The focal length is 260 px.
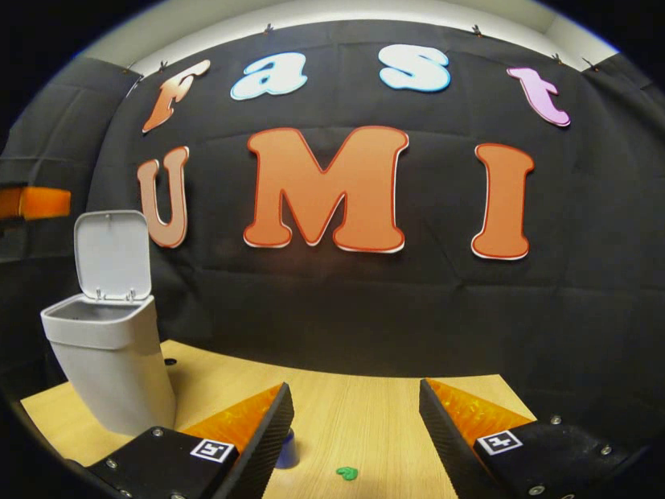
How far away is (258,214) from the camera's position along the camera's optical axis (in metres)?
0.575

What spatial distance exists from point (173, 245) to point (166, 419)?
505 millimetres

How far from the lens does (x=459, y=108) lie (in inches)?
19.16

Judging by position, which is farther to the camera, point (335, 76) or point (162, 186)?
point (162, 186)

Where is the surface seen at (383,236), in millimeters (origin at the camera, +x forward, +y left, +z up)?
(531, -106, 32)

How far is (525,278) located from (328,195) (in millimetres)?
507

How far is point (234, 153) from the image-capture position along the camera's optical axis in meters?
0.582

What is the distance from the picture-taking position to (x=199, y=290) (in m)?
0.637

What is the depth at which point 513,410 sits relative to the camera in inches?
14.25

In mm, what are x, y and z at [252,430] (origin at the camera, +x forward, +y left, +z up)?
(83, 36, -88)

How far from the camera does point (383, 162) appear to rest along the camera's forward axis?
51.2 cm

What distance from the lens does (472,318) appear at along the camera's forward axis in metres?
0.523

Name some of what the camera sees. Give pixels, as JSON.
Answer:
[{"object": "garbage bin", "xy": [112, 360]}]

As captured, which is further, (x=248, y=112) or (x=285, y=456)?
(x=248, y=112)

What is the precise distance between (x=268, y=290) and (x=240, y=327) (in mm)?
157

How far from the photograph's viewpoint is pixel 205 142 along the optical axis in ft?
1.957

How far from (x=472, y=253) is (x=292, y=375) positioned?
548 millimetres
